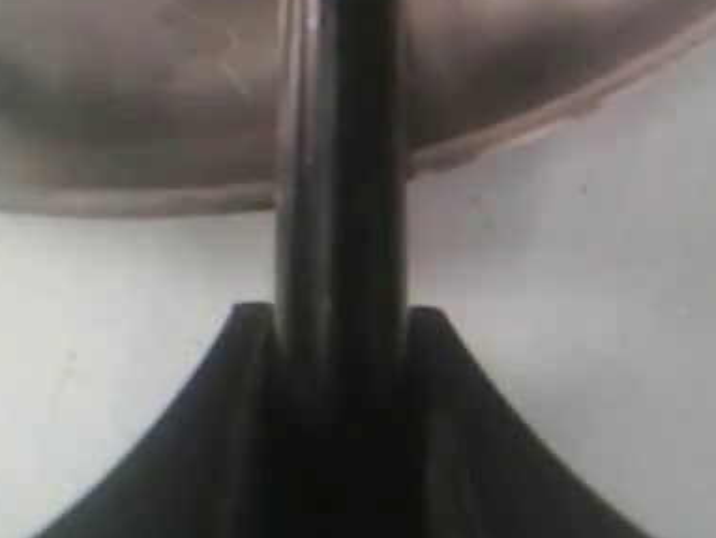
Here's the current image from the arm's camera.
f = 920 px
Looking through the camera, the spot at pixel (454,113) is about 5.2 in away.
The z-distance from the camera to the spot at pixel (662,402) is 5.6 in.
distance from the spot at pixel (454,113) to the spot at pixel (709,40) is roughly 1.5 in
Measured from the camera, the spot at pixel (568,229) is 5.5 in away.
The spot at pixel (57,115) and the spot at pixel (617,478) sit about 3.9 in from each other.
